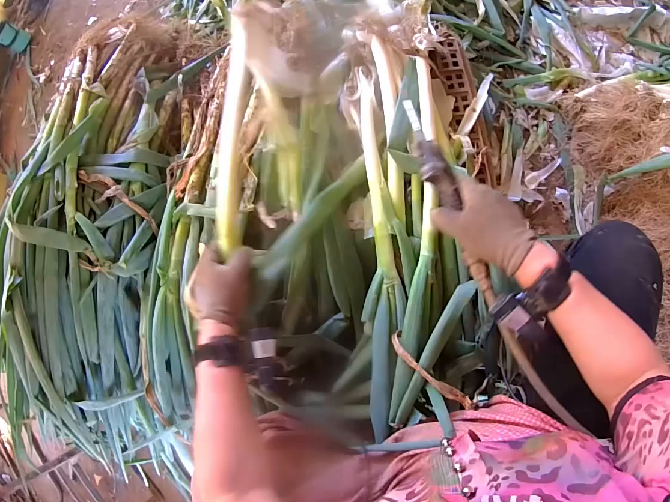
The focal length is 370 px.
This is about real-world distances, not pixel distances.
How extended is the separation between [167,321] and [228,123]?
33.7cm

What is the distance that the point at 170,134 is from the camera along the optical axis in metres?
0.74

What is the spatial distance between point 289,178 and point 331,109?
155 millimetres

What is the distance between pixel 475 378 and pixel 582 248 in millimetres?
322

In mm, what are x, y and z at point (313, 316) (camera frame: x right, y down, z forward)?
(-37, 115, 637)

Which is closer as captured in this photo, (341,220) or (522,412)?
(522,412)

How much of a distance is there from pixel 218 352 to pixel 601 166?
931 mm

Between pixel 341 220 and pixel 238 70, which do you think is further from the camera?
pixel 341 220

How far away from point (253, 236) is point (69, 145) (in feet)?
1.44

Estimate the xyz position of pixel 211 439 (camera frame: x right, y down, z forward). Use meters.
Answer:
(-0.132, 0.200, 0.343)

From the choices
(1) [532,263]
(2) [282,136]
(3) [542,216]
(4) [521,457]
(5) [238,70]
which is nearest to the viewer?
(4) [521,457]

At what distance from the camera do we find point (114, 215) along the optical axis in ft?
1.95

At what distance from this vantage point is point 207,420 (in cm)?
35.5

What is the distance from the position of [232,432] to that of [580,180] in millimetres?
967

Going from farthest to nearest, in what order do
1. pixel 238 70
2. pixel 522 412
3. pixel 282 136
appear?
pixel 282 136
pixel 238 70
pixel 522 412

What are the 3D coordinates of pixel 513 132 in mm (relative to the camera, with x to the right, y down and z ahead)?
(453, -309, 832)

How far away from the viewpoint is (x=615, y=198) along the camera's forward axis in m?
0.73

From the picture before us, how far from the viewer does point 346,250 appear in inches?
24.11

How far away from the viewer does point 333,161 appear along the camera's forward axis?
0.63 metres

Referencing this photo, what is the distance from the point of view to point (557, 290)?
0.33 m

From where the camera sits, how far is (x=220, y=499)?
0.30 meters

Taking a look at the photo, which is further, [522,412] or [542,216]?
[542,216]

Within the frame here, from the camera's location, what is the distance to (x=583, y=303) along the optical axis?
313 mm
